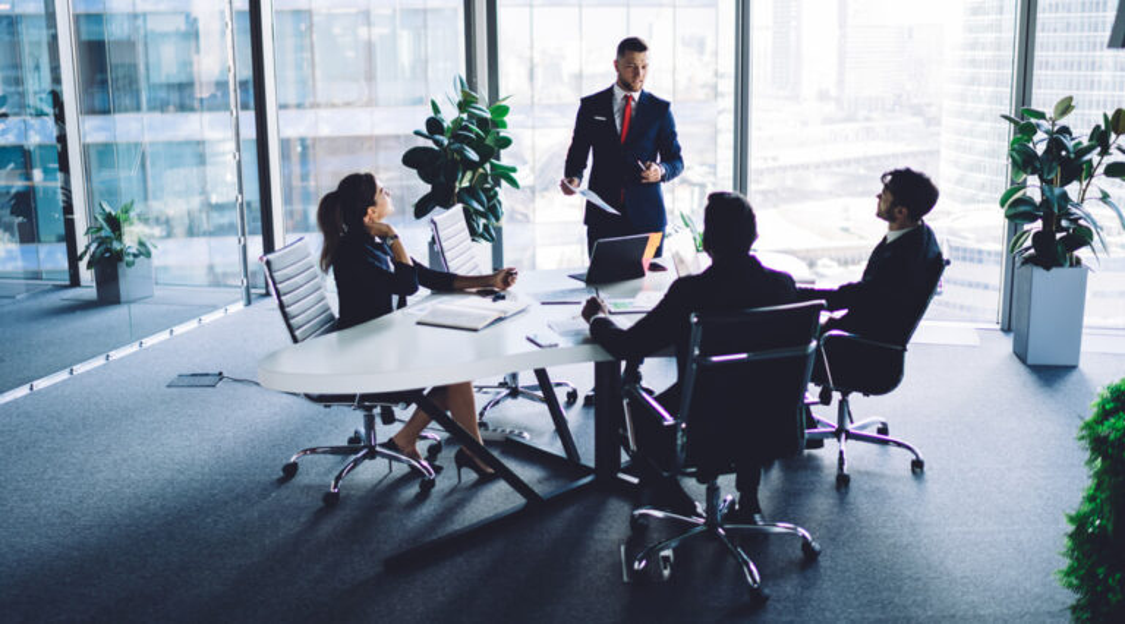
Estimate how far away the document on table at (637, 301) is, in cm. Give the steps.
Endpoints: (604, 302), (664, 293)
Real size ≈ 23.9 cm
Apparent size = sqrt((664 - 604)^2 + (302 - 293)^2) = 61 px
Focal length ≈ 1030 px
Distance = focal length * real size / apparent size = 1030 * 23.9 / 61 = 403.6 cm
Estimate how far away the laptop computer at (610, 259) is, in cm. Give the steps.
Endpoints: (570, 276), (646, 269)
Real size ≈ 32.4 cm
Apparent size = sqrt((646 - 570)^2 + (276 - 269)^2) = 76 px
Distance = focal length * real size / apparent size = 1030 * 32.4 / 76 = 439.1 cm
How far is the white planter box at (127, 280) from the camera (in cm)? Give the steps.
Endpoints: (94, 280), (154, 280)
Real size ≈ 38.5 cm
Apparent size = 154 - 94 = 60 px
Distance = focal length * real size / apparent size = 1030 * 38.5 / 60 = 660.9 cm
